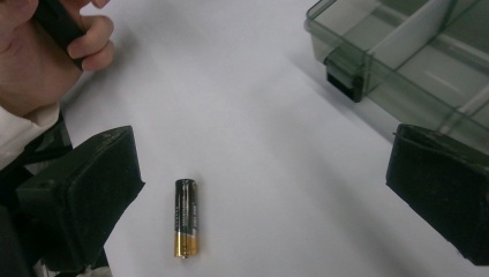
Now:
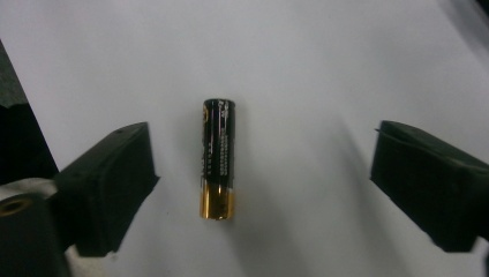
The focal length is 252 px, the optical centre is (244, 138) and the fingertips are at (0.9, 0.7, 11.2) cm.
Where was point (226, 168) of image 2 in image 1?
[186, 221]
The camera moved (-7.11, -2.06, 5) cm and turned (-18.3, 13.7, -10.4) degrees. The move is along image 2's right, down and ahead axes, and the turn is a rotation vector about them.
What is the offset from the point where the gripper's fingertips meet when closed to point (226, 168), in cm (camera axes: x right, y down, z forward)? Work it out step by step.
In image 1: (186, 221)
Lens distortion: small
Without the rotation = (186, 221) rotated by (18.3, -13.7, 10.4) degrees = (114, 124)
Disparity in x = 114 - 226 = -112 px
Pixels from centre = 114 - 244 = -130 px
Depth = (focal length * move right - pixels from centre * move ahead) / disparity = (252 * (-7.11) - (-130) * 5) / (-112) = (-1791.72 - (-650)) / (-112) = -1141.72 / (-112) = 10.2 cm
Right of the camera = (x - centre x) * depth / focal length = (226 - 244) * 10.2 / 252 = -0.7 cm
Down from the camera = (y - centre y) * depth / focal length = (168 - 138) * 10.2 / 252 = 1.2 cm
From the fingertips = (right, down, depth) - fingertips = (-0.7, 1.2, 10.2) - (0.9, 0.7, 11.2) = (-1.6, 0.5, -1.0) cm
Between the fingers? yes
